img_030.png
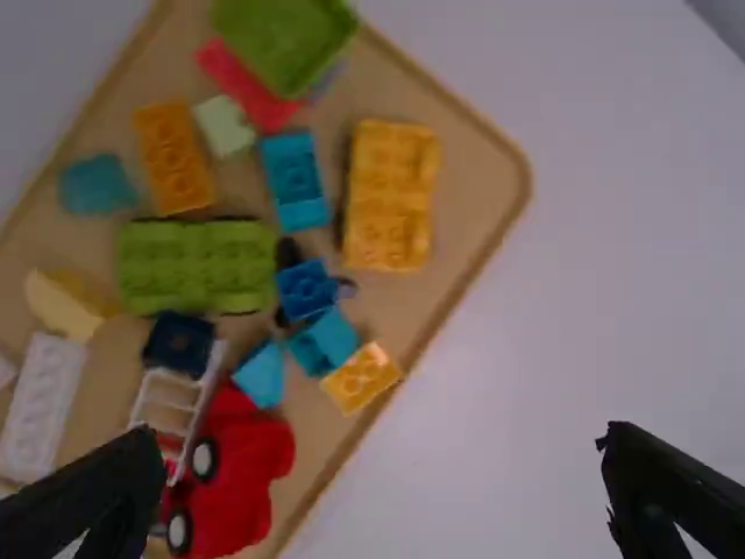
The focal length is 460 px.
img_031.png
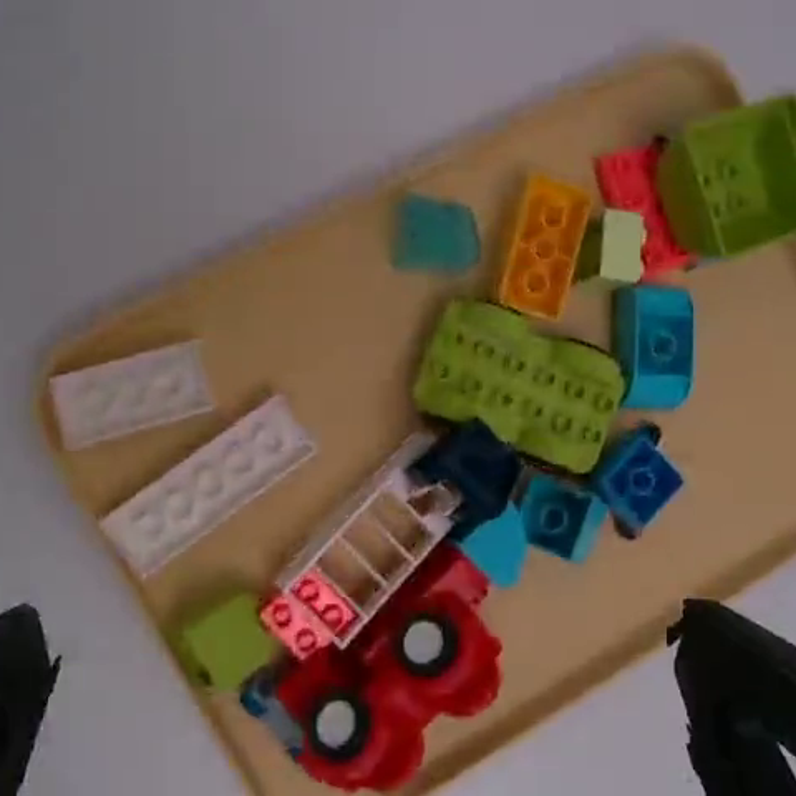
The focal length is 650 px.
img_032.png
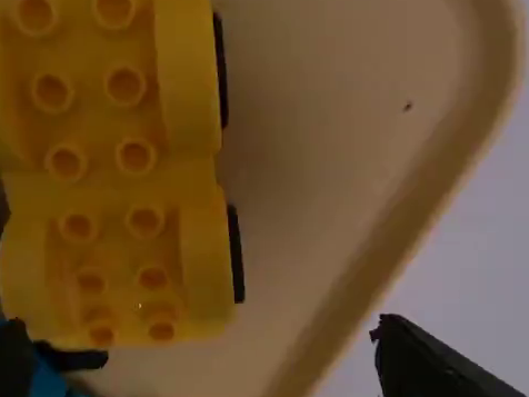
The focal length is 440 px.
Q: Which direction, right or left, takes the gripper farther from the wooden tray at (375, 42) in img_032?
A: left
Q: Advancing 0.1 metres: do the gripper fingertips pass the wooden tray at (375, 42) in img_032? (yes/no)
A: yes
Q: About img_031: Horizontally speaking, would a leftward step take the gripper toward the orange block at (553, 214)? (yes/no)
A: no
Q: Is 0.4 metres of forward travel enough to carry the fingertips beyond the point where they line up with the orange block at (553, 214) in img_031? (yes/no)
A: yes
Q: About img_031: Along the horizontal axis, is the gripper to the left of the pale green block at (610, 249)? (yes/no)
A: yes
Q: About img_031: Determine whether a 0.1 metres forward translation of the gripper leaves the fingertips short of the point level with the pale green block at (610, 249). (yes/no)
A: yes
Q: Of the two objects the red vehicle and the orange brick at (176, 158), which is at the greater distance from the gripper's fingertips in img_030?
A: the orange brick
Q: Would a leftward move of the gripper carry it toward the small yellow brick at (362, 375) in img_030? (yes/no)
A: yes
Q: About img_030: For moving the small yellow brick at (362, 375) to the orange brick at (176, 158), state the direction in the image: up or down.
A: up
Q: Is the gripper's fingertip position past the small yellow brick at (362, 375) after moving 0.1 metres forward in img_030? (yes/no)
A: no
